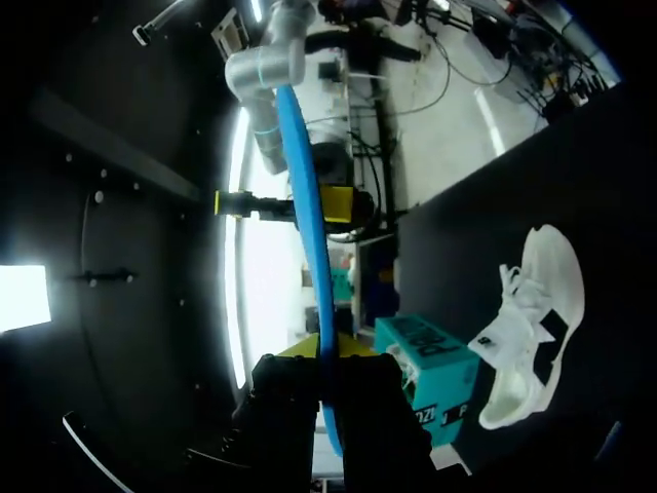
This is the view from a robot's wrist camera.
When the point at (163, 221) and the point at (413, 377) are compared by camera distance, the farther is the point at (163, 221).
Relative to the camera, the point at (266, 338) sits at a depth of 3.25 m.
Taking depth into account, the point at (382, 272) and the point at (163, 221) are 3.07 m apart.
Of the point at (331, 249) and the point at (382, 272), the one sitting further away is the point at (331, 249).
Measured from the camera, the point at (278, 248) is 3.21 m away.
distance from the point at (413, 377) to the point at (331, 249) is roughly 2.74 m
